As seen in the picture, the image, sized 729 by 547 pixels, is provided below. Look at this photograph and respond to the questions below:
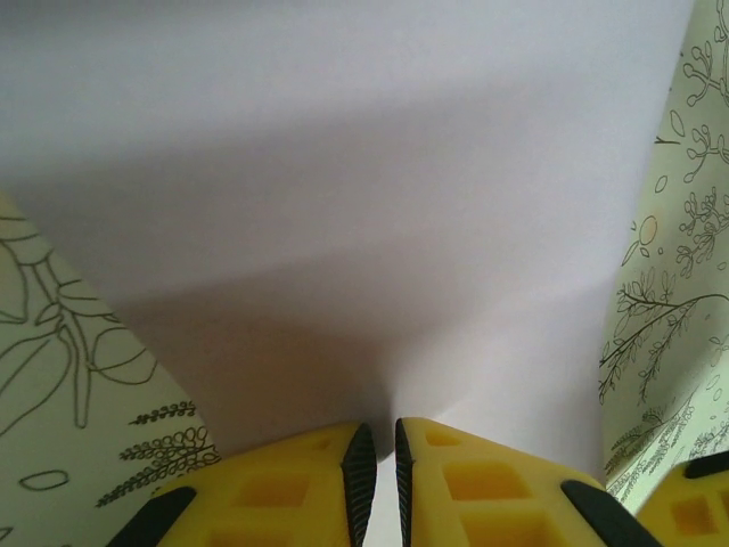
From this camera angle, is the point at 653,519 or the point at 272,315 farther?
the point at 653,519

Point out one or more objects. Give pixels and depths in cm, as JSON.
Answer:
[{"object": "paper sheet", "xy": [342, 205], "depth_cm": 7.7}]

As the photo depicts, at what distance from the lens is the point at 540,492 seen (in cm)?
6.0

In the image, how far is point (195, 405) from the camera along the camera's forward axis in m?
0.07

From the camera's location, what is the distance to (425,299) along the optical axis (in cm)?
9.1

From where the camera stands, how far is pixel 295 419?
0.08 meters

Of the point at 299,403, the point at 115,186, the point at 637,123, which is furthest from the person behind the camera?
the point at 637,123

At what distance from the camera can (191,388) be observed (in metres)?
0.07

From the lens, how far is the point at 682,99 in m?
0.13

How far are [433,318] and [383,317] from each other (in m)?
0.01

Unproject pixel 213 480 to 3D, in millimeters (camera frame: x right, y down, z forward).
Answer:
(-23, 30, 65)

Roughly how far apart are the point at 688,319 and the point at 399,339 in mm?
130

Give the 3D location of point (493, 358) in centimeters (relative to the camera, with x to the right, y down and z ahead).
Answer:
(3.0, 2.0, 10.7)

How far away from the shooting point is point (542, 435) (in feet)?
0.41

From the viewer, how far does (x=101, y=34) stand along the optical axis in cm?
5.4

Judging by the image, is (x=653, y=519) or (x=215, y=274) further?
(x=653, y=519)

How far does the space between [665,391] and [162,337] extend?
0.574 ft
